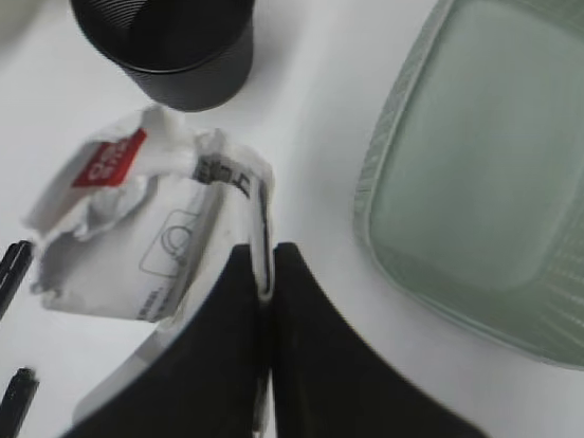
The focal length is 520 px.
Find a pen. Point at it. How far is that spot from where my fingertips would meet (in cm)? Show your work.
Where the fingertips would meet: pixel (266, 285), depth ≈ 12.1 cm
Pen: pixel (21, 390), depth ≈ 30.7 cm
Ahead = object depth − fingertip depth = 30.7 − 12.1 = 18.6 cm
Right of the fingertips ≈ -14.5 cm
Down from the fingertips ≈ 10.0 cm
Straight-line distance = √(ahead² + right² + down²) = √(18.6² + (-14.5)² + 10.0²) = 25.6 cm
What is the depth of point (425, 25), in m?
0.316
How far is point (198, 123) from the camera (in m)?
0.323
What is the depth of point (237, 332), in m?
0.083
